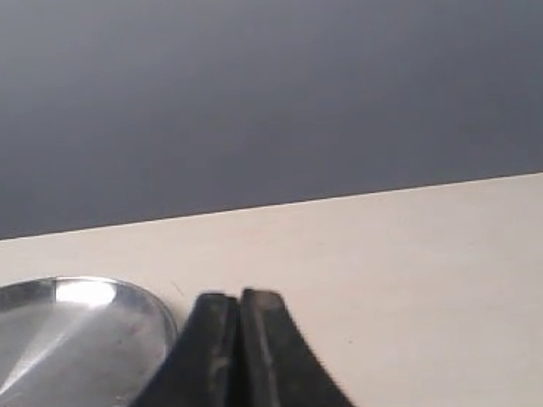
Prompt: Work out how far the spot at pixel (536, 310) is from the camera's viewpoint. [inches]
Response: 19.4 inches.

Prompt: Estimate the true distance between the spot at pixel (195, 86) and the spot at pixel (298, 33). [inches]
Response: 5.3 inches.

Prompt: Is it the case that the spot at pixel (415, 136) lies farther from the camera than the spot at pixel (258, 211)? Yes or no?
Response: Yes.

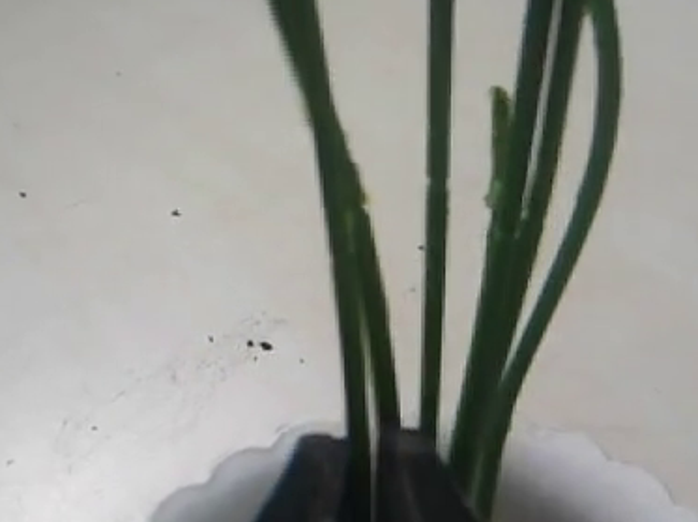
Prompt: Work out how far the spot at pixel (272, 320) is from the camera's viewpoint. [inches]
Response: 11.5 inches.

Prompt: Estimate the true distance between the spot at pixel (650, 133) and the spot at pixel (277, 347). [inches]
Response: 6.3 inches.

Prompt: Is it the case that the spot at pixel (277, 347) lies farther from the camera than the spot at pixel (180, 62)? Yes or no?
Response: No.

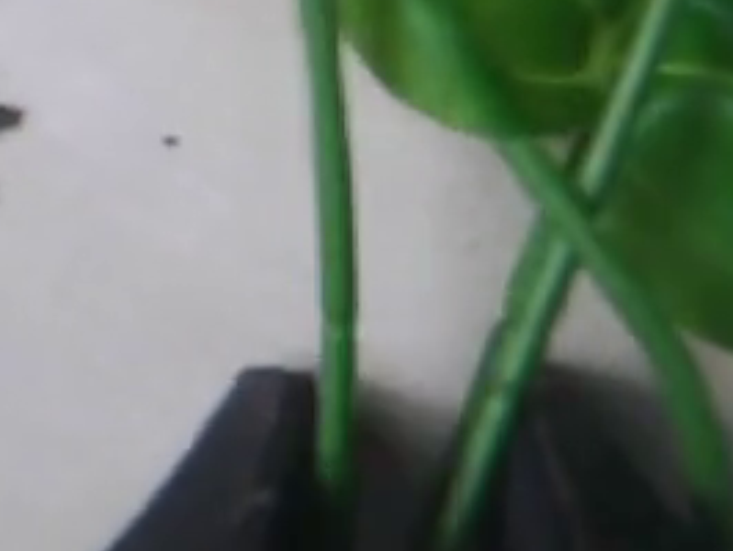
Prompt: Work out how far the spot at pixel (588, 411) is from the camera's viewpoint. [inches]
Response: 4.2 inches.

Prompt: Estimate the true distance between the spot at pixel (103, 141) and the spot at pixel (166, 95). [inches]
Response: 0.3 inches.

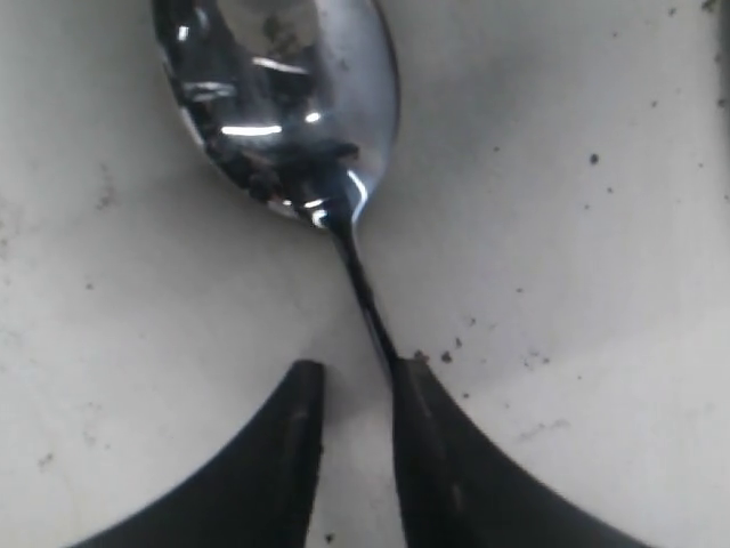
Prompt: Work out how far the spot at pixel (129, 225) is from the camera's viewpoint. [inches]
Response: 4.1 inches.

Prompt: Estimate the true distance between the spot at pixel (168, 306) and the spot at pixel (64, 381). [inches]
Response: 1.1 inches.

